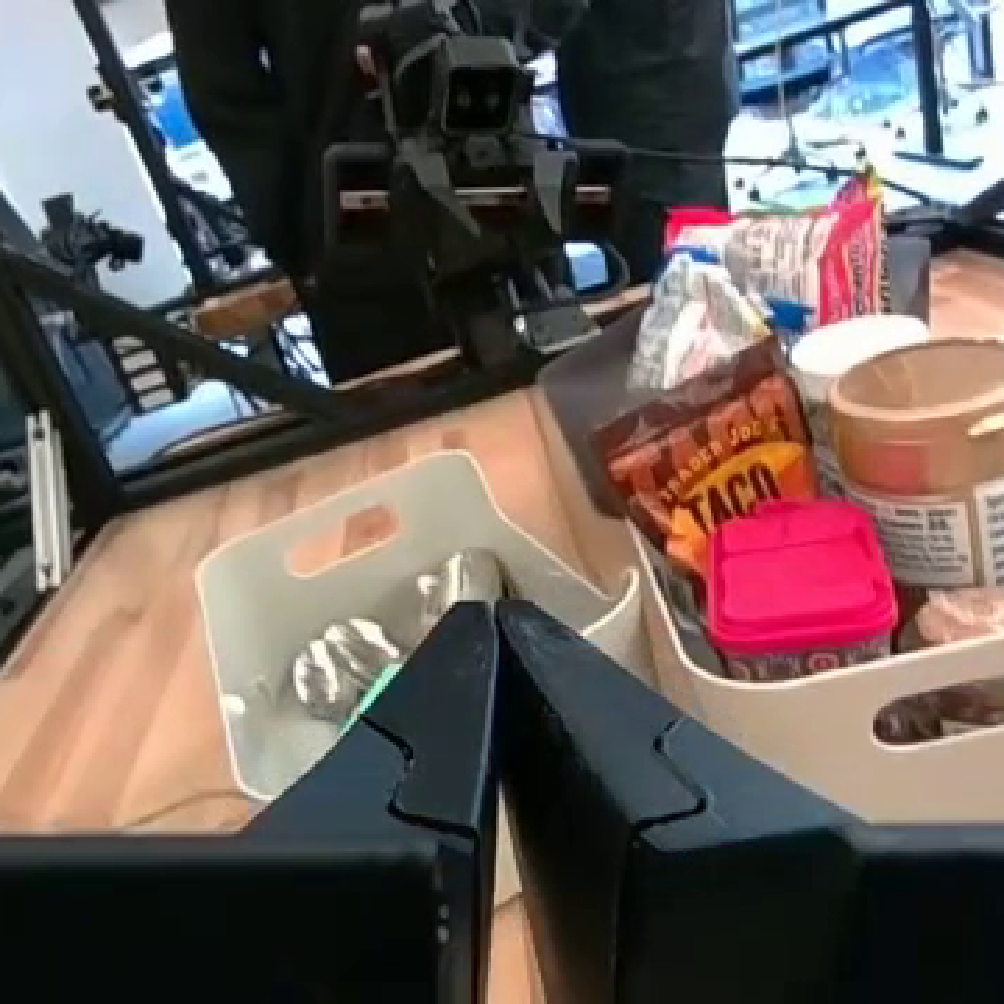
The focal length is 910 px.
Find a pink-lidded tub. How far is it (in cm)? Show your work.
Position in the image: (801, 598)
Edges: (709, 606), (887, 570)
Apparent size = sqrt((887 - 709)^2 + (606 - 570)^2) = 182 px
Actual size ≈ 4.7 cm
Depth = focal length * actual size / apparent size = 910 * 4.7 / 182 = 23.5 cm
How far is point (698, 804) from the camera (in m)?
0.060
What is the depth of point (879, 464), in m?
0.260
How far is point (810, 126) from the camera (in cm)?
469.0
